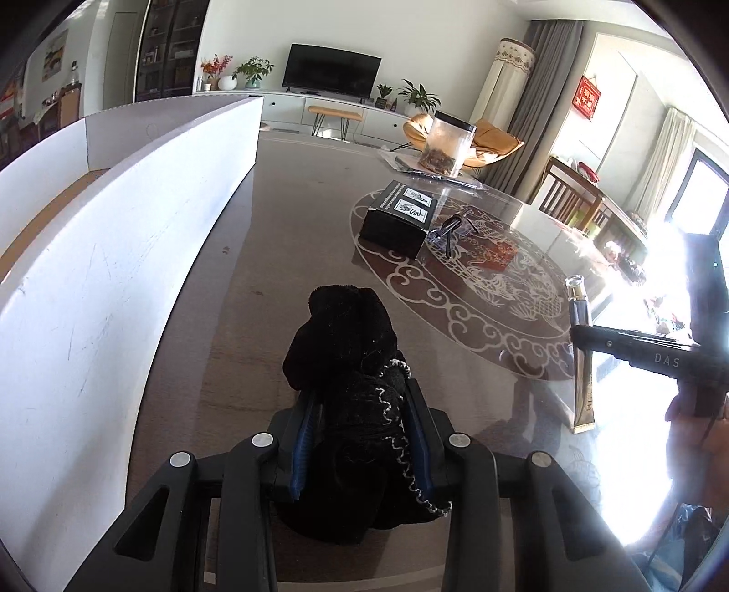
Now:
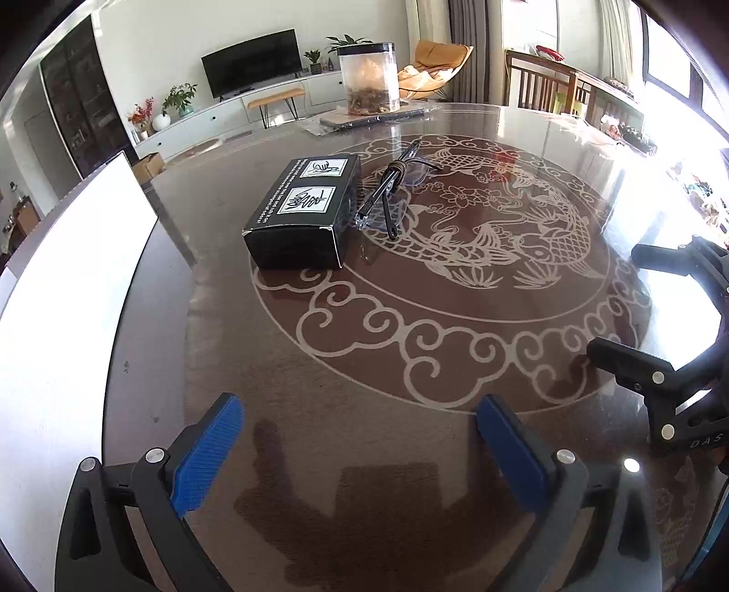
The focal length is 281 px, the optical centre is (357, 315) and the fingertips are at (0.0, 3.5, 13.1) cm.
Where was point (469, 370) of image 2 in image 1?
[481, 337]
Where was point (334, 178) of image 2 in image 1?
[425, 206]
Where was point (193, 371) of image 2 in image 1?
[303, 275]
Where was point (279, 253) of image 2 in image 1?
[387, 232]
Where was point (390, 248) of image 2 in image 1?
[444, 262]
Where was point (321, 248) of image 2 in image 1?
[406, 243]
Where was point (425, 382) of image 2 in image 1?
[459, 333]
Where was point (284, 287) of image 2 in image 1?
[377, 254]
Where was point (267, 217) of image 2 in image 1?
[387, 207]
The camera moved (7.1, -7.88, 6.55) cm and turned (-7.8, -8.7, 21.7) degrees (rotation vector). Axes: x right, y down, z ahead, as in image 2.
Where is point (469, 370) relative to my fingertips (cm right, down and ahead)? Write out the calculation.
Match in image 1: (481, 337)
Lens distortion: small
With the camera's turn undone = (481, 337) rotated by (7.8, 8.7, -21.7) degrees = (529, 239)
Disparity in y = 239 - 370 = -131 px
Pixels from centre = 239 - 315 = -76 px
Depth = (focal length * move down - pixels from centre * move ahead) / disparity = (281 * (-7.88) - (-76) * 6.55) / (-131) = (-2214.28 - (-497.8)) / (-131) = -1716.48 / (-131) = 13.1 cm
Right of the camera: about 5.6 cm
Down from the camera: about 2.8 cm
Offset = (right, down, depth) - fingertips = (5.6, 2.8, 13.1) - (0.0, 3.5, 13.1) = (5.6, -0.7, 0.0) cm
Would closing now pinch that exact spot? no
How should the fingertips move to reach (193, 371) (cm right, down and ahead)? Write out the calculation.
Match in image 1: (303, 275)
Lens distortion: too large to triangulate
Depth by eye: about 13.9 cm
Right of the camera: about -9.4 cm
Down from the camera: about 3.2 cm
Offset = (right, down, depth) - fingertips = (-9.4, 3.2, 13.9) - (0.0, 3.5, 13.1) = (-9.4, -0.3, 0.8) cm
Would closing now pinch that exact spot? no
